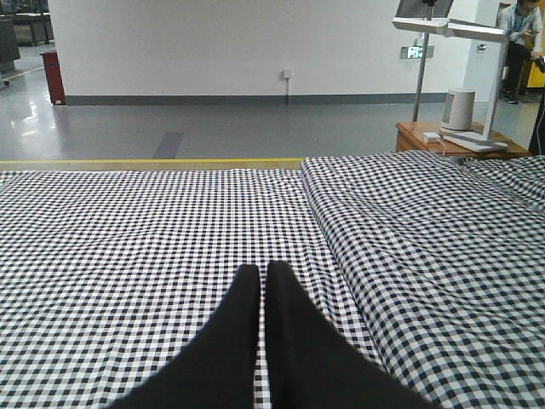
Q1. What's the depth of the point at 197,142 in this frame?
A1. About 3561 mm

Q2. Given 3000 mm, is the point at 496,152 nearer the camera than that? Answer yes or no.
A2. Yes

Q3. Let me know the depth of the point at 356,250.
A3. About 874 mm

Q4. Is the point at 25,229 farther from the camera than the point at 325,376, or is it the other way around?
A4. The point at 25,229

